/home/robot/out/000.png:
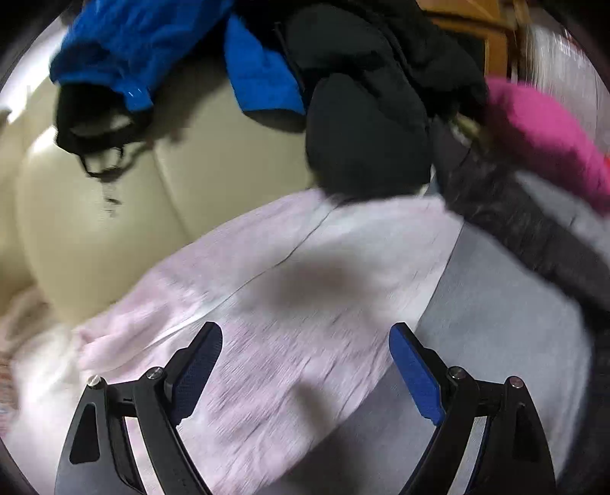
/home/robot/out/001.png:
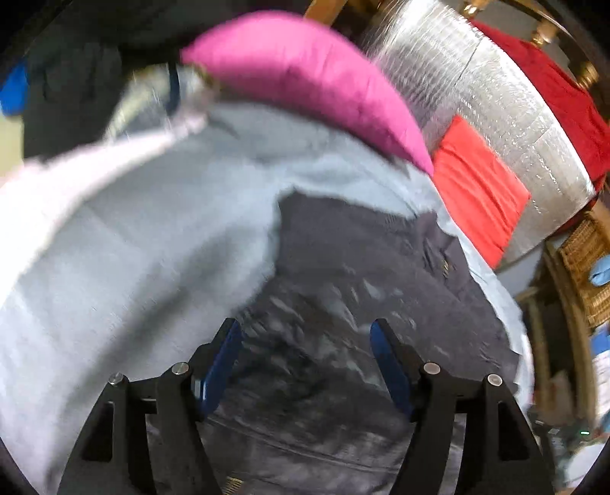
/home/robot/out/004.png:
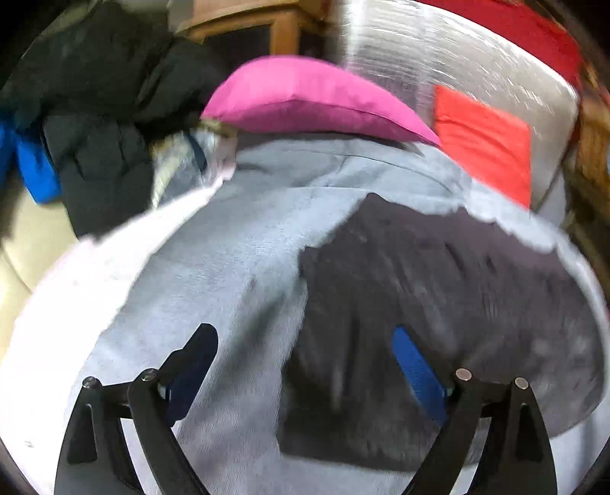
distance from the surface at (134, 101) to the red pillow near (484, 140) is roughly 35 inches
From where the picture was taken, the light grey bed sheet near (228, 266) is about 10 inches away.
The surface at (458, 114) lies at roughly 21 inches from the camera.
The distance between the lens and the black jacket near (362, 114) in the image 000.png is 9 inches.
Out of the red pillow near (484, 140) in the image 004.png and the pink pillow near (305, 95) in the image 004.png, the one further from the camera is the red pillow.
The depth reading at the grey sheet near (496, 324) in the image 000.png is 6 inches.
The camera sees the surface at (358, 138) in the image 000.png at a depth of 9 inches.
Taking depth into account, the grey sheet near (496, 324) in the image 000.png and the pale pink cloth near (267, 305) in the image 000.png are 8 inches apart.
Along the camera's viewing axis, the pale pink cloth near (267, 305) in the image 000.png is 8 inches out.
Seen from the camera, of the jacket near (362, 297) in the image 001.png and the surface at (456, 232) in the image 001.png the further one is the surface at (456, 232) in the image 001.png.
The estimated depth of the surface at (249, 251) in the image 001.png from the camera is 9 inches.
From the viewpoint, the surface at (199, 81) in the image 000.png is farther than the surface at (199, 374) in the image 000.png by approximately 5 inches.
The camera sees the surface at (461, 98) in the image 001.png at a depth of 21 inches.
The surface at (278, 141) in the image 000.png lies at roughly 11 inches from the camera.
